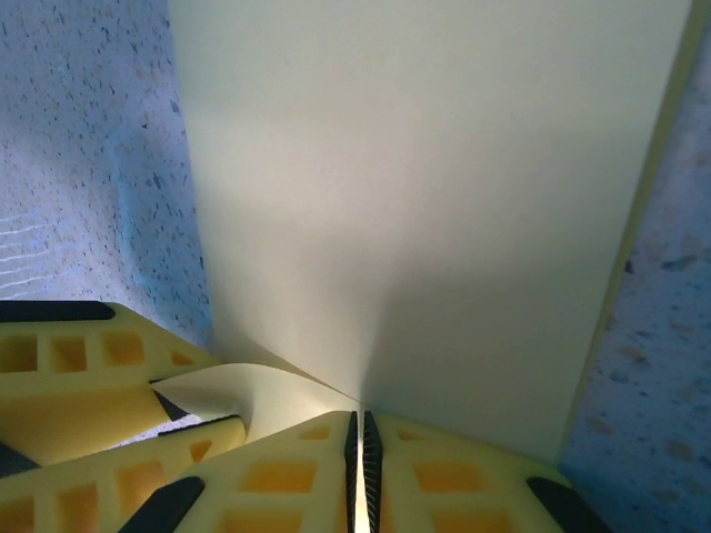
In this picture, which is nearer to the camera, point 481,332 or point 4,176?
point 481,332

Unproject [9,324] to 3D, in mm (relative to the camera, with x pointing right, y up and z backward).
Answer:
(-83, -13, -103)

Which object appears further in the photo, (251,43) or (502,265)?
(251,43)

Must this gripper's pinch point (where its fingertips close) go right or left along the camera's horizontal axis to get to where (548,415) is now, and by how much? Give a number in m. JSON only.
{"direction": "right", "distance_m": 0.028}

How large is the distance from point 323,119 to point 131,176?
9.3 centimetres

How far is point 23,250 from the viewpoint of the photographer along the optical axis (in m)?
0.281

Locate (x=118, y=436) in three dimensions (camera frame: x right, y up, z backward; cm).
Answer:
(-6.6, -4.6, -12.0)

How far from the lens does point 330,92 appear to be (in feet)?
0.250

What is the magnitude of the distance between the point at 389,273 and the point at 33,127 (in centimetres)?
20.7

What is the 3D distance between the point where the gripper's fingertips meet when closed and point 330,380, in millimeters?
13

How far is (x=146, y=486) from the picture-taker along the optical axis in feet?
0.312

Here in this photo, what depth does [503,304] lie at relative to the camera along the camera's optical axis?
6.5 centimetres

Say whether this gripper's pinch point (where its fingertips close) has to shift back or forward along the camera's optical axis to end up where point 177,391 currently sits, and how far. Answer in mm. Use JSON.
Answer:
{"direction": "forward", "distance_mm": 19}

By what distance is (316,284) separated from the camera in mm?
92

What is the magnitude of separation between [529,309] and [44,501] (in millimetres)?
95

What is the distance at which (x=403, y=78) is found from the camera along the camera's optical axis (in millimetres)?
66

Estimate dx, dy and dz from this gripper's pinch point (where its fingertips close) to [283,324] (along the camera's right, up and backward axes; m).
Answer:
(-0.019, 0.022, -0.011)

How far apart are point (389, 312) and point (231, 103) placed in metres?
0.058

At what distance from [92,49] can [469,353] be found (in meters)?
0.148

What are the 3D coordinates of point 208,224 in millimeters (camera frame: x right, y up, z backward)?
(-40, 12, -116)

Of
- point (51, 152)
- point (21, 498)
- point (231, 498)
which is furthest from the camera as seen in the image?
point (51, 152)

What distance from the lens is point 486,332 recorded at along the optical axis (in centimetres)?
6.8

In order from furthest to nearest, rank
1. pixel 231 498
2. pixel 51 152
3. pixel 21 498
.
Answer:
pixel 51 152 > pixel 21 498 > pixel 231 498

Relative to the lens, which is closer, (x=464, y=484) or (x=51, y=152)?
(x=464, y=484)

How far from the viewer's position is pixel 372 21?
67 millimetres

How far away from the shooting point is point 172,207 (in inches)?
5.04
